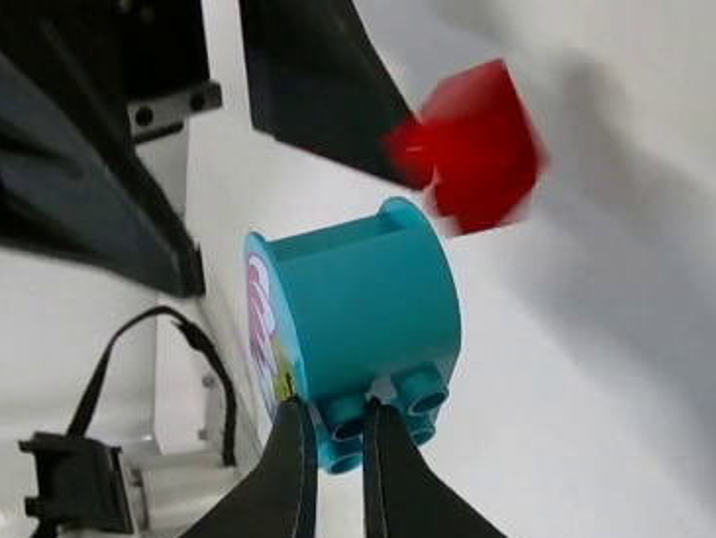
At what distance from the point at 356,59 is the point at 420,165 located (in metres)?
0.039

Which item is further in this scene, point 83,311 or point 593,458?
point 83,311

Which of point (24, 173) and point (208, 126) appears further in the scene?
point (208, 126)

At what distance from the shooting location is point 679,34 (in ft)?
0.632

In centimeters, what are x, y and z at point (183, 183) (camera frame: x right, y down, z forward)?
(-17.8, -8.6, 79.3)

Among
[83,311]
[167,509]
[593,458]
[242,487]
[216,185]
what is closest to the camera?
[242,487]

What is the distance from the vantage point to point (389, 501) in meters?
0.095

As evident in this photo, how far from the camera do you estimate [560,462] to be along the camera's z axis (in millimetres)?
245

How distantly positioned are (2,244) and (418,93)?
0.579 feet

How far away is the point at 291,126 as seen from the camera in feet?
0.779

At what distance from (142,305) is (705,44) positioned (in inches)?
30.88

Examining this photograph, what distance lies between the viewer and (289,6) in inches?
8.64

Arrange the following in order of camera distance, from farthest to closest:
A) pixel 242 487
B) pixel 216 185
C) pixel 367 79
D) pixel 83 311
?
pixel 83 311 → pixel 216 185 → pixel 367 79 → pixel 242 487

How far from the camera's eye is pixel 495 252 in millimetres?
270

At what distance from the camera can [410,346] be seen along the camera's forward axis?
13.7 centimetres

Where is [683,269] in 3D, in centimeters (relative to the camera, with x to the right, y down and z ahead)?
(8.3, 0.0, 19.6)

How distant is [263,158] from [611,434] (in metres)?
0.324

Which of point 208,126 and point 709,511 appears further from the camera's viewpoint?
point 208,126

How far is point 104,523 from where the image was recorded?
1.611 feet

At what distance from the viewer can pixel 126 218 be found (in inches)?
6.31

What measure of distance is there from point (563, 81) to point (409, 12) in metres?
0.101

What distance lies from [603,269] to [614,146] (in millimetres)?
35

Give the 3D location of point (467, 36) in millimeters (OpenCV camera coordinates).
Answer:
(39, -82, 277)
